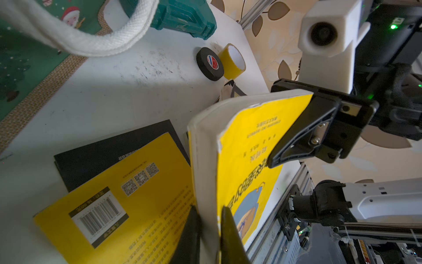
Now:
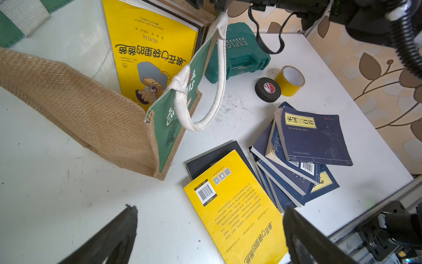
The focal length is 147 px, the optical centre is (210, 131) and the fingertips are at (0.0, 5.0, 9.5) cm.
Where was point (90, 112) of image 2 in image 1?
out of view
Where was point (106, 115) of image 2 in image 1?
out of view
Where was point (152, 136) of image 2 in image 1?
out of view
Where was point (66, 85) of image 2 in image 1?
out of view
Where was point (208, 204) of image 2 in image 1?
[106, 240]
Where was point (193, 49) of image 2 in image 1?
out of view
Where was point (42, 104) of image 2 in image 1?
out of view
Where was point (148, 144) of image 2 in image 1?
out of view
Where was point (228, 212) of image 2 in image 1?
[149, 243]
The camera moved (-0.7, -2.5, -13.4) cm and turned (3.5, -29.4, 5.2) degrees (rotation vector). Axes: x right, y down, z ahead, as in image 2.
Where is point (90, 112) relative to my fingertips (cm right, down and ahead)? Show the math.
Match in image 1: out of view, so can't triangulate
Estimated depth ≈ 15.1 cm
Right of the camera ≈ -12.3 cm
Down from the camera ≈ -1.8 cm
From the fingertips = (right, down, depth) − fingertips = (-12.3, -1.8, 15.1) − (0.0, 5.0, 9.5) = (-12.3, -6.8, 5.6) cm
If I closed now, would that point be between the fingertips? no
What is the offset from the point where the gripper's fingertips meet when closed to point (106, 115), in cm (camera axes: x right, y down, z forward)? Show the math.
Match in image 1: out of view, so can't triangulate
Estimated depth ≈ 14.9 cm
Right of the camera = (x − centre x) × depth / focal length = (106 − 210) × 14.9 / 147 = -10.5 cm
Down from the camera = (y − centre y) × depth / focal length = (115 − 131) × 14.9 / 147 = -1.6 cm
From the fingertips = (right, down, depth) − fingertips = (-10.5, -1.6, 14.9) − (0.0, 5.0, 9.5) = (-10.5, -6.6, 5.4) cm
If I closed now, would that point be between the fingertips? no
